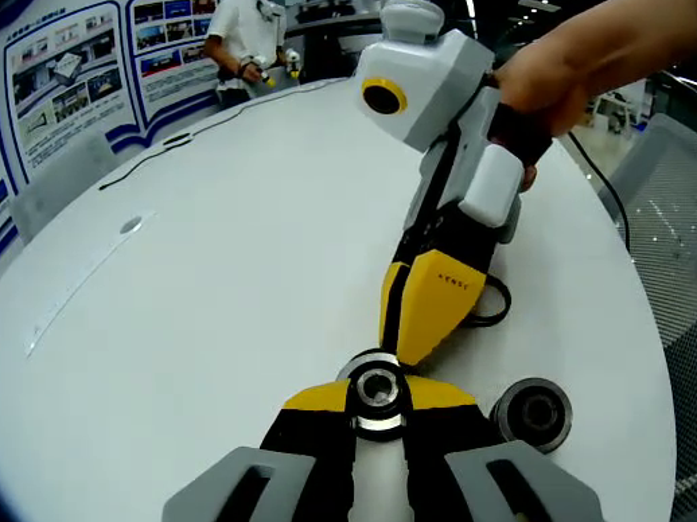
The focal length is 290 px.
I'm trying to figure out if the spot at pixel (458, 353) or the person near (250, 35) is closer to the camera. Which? the spot at pixel (458, 353)
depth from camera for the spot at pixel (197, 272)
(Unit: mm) 226mm
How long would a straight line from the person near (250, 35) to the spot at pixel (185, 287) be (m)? 1.423m
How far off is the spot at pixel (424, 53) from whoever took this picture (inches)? 4.3in
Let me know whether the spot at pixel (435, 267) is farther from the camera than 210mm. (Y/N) N
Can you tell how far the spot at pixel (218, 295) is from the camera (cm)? 20.4cm
